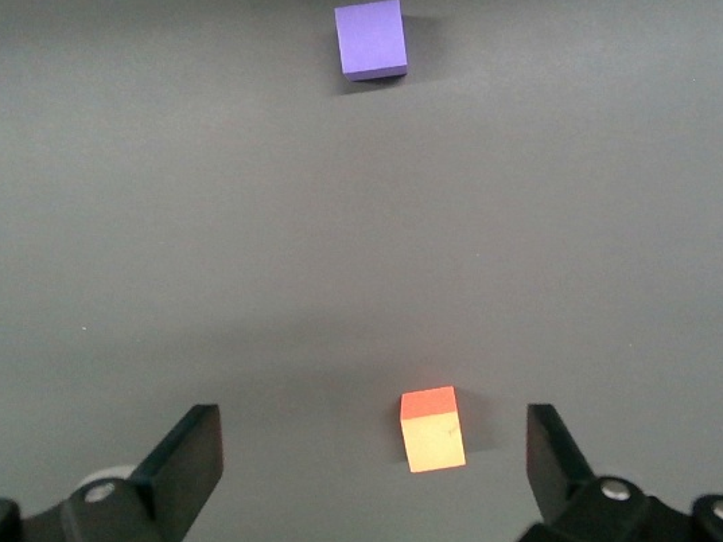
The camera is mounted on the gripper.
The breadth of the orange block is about 6 centimetres.
